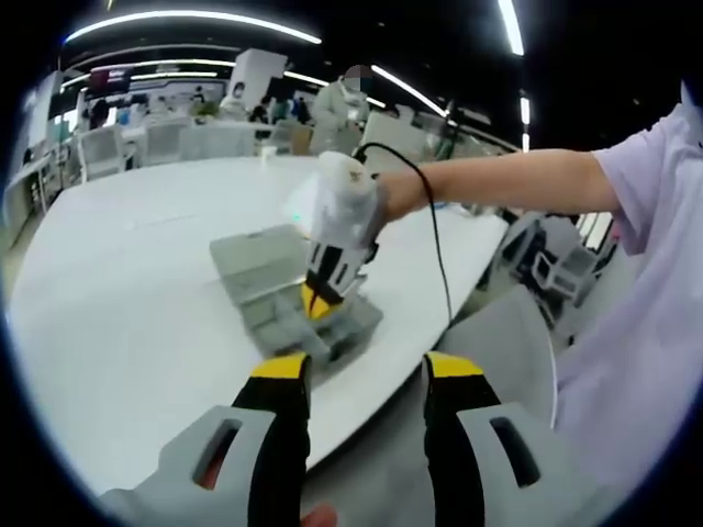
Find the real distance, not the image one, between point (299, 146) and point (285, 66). Approximately 325.2 centimetres.
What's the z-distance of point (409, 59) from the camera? Its depth is about 323.0 centimetres.
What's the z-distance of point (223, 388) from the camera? Approximately 20.5 centimetres.
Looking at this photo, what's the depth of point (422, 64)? Depth: 321.3 centimetres.
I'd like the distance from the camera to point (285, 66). About 391.3 centimetres.
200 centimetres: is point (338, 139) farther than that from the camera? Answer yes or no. No.
